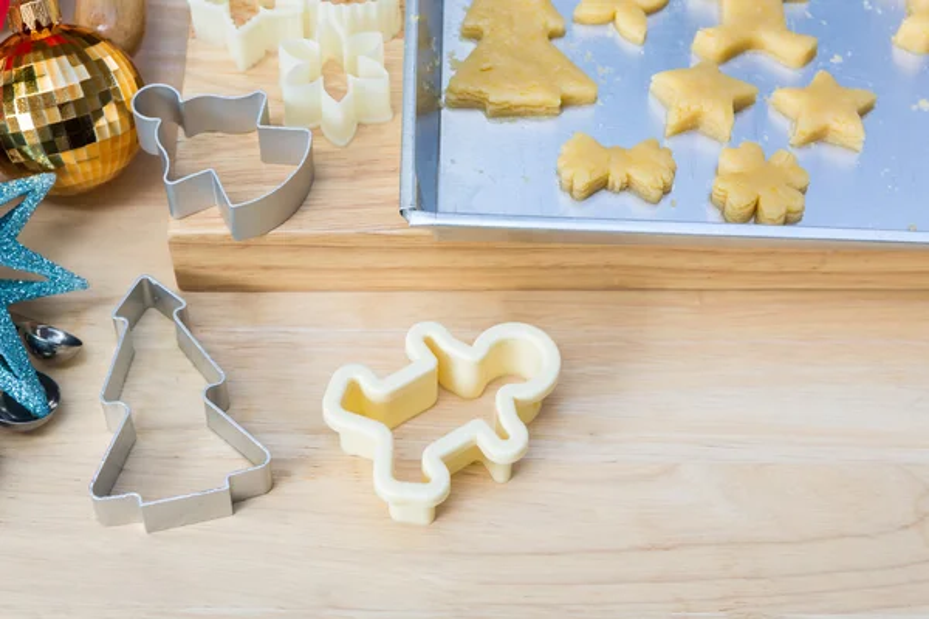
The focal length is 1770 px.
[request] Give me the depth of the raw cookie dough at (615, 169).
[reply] around 67.4 cm
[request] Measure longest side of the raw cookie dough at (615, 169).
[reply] around 4.5 cm
